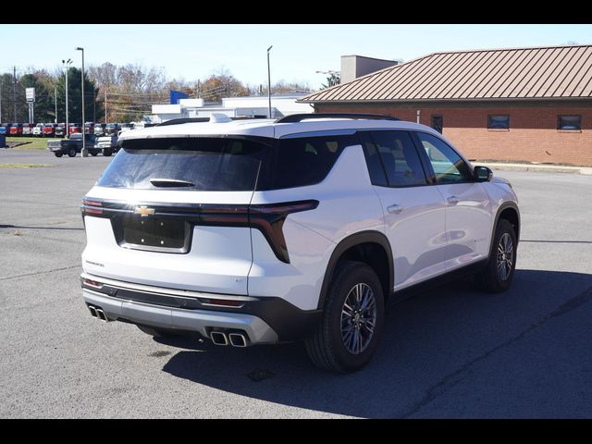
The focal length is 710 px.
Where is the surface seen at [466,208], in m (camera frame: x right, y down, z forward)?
(1.69, -0.13, 7.04)

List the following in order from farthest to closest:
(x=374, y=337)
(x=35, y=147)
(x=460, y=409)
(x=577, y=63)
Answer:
1. (x=35, y=147)
2. (x=577, y=63)
3. (x=374, y=337)
4. (x=460, y=409)

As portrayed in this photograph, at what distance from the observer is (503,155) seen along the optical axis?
3781 cm

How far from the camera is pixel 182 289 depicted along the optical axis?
15.8 feet

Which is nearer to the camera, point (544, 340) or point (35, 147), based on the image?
point (544, 340)

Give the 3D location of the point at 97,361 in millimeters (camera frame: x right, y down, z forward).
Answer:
(-1574, 1105, 5660)

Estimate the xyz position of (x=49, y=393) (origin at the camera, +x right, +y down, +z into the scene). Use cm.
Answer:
(-171, 119, 496)

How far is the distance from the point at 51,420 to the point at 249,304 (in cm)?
144

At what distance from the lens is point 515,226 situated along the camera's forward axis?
840 cm

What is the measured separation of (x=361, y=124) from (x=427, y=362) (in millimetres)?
2004

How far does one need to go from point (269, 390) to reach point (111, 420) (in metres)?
1.12

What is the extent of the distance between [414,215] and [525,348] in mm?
1446

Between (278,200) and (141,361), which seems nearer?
(278,200)

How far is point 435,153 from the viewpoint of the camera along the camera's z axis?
6.96 meters

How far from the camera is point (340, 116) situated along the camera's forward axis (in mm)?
6074

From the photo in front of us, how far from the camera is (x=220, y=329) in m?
4.72

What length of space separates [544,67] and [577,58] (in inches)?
66.9

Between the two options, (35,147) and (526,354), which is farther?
(35,147)

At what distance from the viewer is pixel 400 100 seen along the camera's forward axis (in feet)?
131

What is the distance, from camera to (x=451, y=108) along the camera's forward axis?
39094mm

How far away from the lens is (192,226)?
189 inches

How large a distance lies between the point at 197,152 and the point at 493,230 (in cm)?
392

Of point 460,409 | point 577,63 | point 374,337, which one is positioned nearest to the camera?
point 460,409
